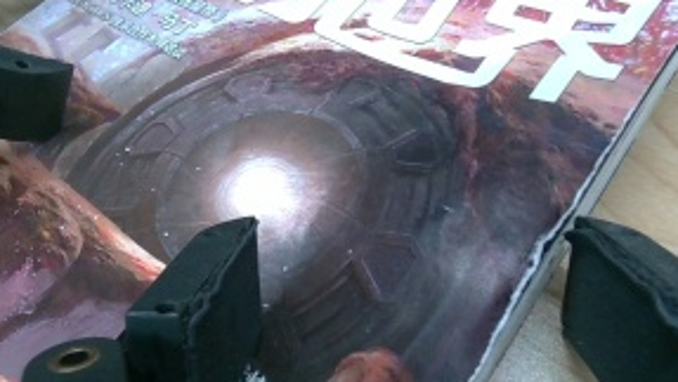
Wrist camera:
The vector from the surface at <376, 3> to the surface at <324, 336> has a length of 9.6 centimetres.
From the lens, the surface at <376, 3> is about 14.8 centimetres away.
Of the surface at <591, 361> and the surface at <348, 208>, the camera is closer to the surface at <591, 361>.
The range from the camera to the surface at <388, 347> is 9.3 centimetres.
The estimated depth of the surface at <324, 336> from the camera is 9.8 centimetres.
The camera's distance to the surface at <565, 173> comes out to 9.9 centimetres.
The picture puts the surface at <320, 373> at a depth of 9.4 centimetres.
